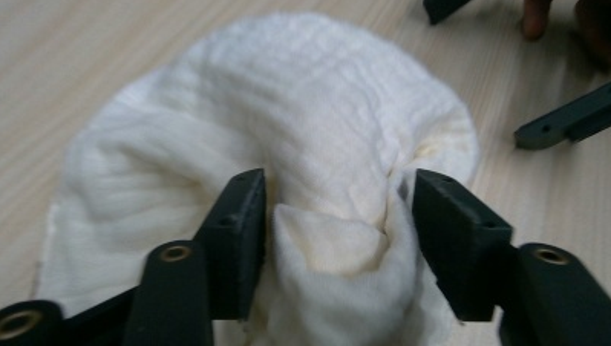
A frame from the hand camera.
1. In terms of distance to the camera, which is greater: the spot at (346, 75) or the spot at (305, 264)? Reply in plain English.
The spot at (346, 75), it's more distant.
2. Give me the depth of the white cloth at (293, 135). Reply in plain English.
Its depth is about 0.087 m.
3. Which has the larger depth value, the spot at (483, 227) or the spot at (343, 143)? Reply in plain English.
The spot at (343, 143) is further.
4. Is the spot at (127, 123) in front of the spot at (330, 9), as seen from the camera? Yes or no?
yes
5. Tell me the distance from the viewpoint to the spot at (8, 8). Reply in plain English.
Estimated at 0.163 m.
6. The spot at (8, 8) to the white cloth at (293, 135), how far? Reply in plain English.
Roughly 0.174 m.
